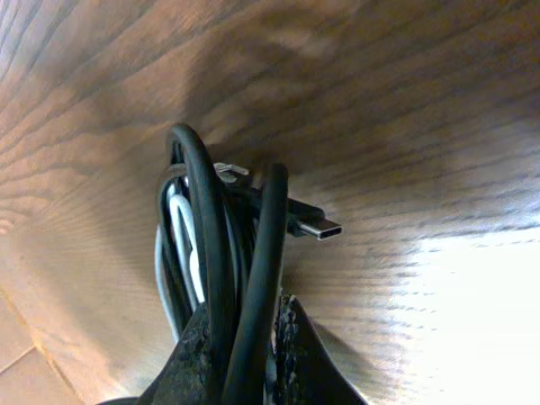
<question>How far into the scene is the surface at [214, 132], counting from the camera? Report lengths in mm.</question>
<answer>123 millimeters</answer>
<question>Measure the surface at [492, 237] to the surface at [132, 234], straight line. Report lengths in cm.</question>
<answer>17.3 centimeters</answer>
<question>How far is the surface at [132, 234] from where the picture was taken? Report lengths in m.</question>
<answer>0.202 meters</answer>
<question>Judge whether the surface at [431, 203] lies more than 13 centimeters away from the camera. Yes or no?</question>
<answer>no</answer>
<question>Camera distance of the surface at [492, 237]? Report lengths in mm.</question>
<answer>87 millimeters</answer>
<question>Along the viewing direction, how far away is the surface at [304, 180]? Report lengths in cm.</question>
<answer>11.0 centimeters</answer>
